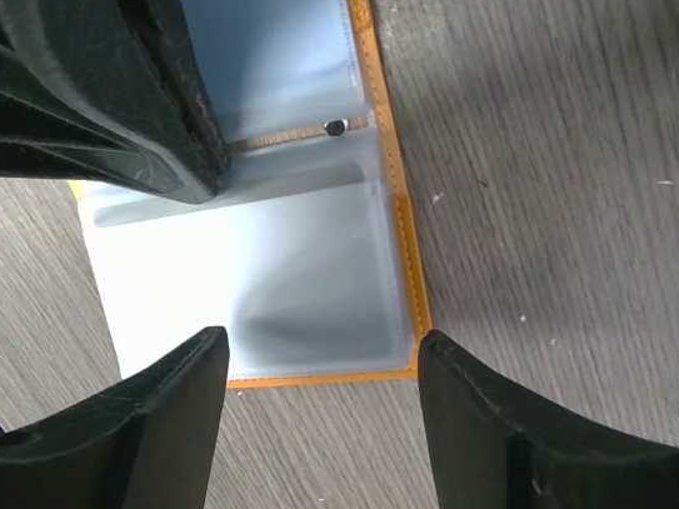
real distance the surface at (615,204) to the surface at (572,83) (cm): 3
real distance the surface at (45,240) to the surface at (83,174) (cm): 7
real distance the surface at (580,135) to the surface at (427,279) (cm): 6
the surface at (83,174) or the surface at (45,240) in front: surface at (83,174)
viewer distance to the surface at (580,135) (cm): 13
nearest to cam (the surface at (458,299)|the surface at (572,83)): surface at (572,83)
